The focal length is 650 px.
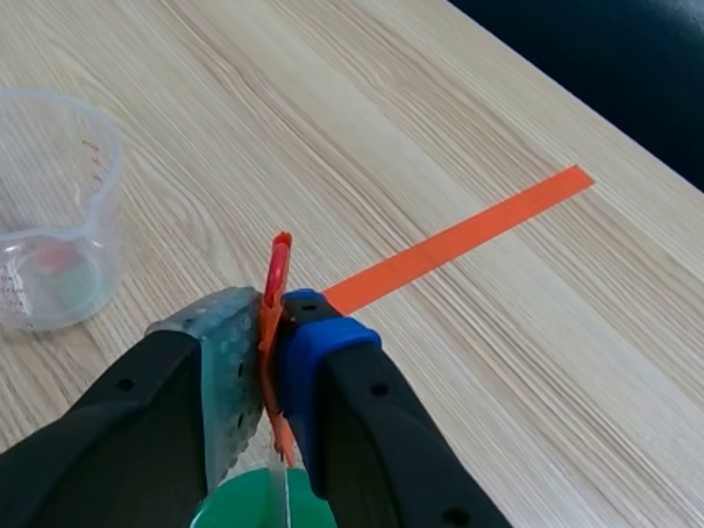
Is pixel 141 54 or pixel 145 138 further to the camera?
pixel 141 54

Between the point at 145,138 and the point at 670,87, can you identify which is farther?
the point at 670,87

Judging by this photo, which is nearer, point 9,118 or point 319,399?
point 319,399

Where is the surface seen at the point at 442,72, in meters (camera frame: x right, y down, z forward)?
(0.068, -0.145, 0.497)

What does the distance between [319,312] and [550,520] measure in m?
0.224

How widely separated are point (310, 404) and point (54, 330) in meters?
0.251

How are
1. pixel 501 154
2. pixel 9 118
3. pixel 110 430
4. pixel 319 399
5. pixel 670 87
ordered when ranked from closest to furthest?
pixel 110 430 < pixel 319 399 < pixel 9 118 < pixel 501 154 < pixel 670 87

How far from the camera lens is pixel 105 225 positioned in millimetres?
273

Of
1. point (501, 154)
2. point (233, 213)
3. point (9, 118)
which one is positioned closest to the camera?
point (9, 118)

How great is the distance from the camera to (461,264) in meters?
0.378

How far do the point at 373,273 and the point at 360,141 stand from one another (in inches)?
4.39

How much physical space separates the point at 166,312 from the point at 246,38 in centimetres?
25.5

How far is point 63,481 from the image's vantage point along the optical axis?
6.7cm

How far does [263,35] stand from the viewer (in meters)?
0.498

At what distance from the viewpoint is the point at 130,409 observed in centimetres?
8.2

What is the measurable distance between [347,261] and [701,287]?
217mm

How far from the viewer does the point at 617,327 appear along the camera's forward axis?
1.198 ft

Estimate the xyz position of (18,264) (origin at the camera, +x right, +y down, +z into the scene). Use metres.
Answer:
(-0.137, 0.000, 0.259)

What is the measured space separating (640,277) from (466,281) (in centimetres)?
11.0

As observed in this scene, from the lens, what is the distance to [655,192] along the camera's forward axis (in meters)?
0.444

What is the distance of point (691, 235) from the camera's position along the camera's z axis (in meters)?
0.422

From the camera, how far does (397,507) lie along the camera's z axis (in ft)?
0.218

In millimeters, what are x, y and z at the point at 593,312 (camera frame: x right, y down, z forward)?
(138, 28, 370)
